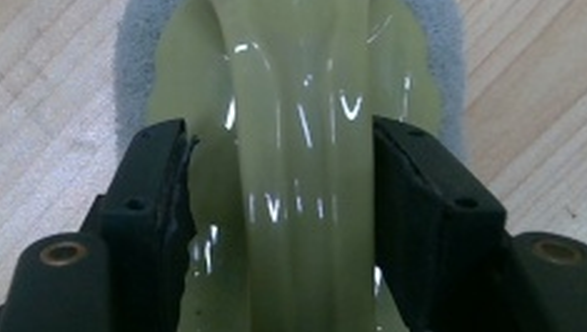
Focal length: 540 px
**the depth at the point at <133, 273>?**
Estimated at 0.073 m.

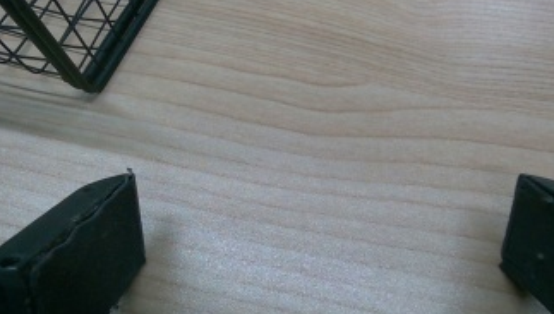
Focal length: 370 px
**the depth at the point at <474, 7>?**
Estimated at 0.134 m.

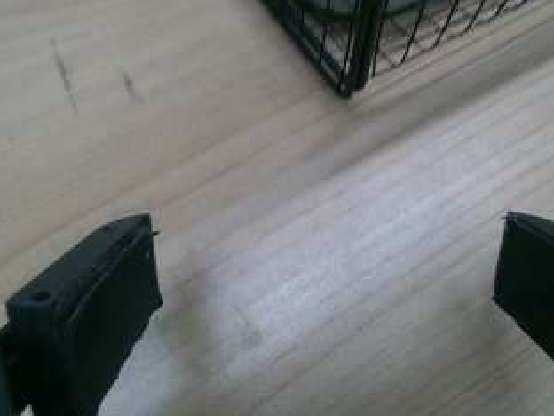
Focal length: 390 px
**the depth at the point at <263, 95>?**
Estimated at 0.141 m.

